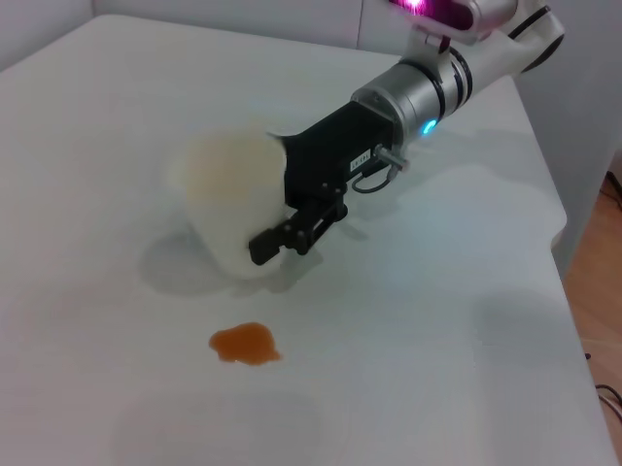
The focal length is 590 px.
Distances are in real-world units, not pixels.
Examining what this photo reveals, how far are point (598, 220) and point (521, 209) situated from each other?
5.504 feet

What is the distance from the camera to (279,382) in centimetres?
33.8

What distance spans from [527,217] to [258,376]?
298 mm

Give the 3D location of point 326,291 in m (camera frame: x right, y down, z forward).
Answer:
(0.015, 0.039, 0.407)

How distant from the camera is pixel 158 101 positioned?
2.107ft

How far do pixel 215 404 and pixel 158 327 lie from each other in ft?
0.225

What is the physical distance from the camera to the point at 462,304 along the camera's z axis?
41.1cm

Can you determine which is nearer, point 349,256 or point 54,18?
point 349,256

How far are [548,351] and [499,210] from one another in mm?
173

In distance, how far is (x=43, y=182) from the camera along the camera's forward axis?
485 mm

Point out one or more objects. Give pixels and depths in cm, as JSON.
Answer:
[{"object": "cup", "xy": [228, 199], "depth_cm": 36.1}]

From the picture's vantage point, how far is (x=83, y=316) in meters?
0.364

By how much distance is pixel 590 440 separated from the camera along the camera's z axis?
0.326m

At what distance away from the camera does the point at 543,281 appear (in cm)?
44.3

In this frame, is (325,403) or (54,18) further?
(54,18)

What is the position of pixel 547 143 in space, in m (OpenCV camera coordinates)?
(0.362, -0.138, 0.890)

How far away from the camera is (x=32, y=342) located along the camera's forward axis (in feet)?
1.128

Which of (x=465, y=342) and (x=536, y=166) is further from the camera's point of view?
(x=536, y=166)
